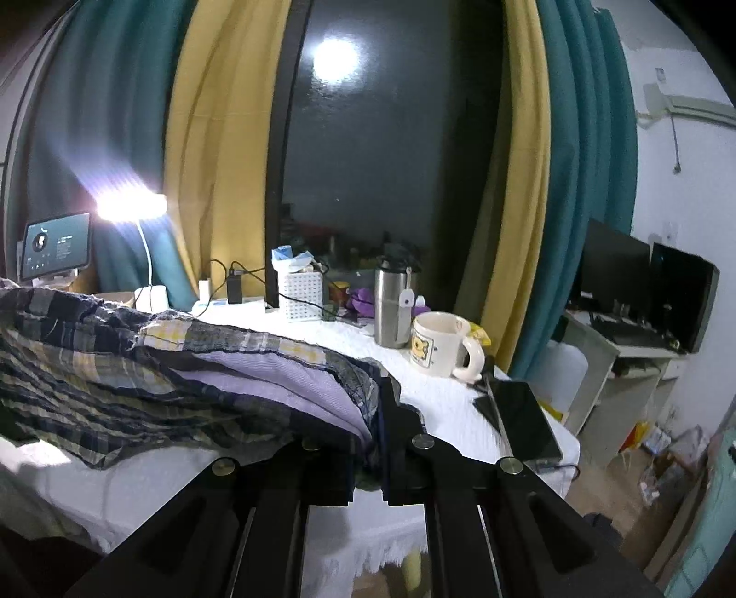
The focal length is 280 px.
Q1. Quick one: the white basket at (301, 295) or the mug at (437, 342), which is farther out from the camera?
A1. the white basket

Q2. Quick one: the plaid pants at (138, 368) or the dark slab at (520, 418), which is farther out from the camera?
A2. the dark slab

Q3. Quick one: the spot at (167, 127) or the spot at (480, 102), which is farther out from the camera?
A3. the spot at (480, 102)

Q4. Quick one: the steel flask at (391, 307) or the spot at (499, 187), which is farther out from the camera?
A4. the spot at (499, 187)

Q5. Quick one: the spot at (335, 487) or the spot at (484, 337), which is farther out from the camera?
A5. the spot at (484, 337)

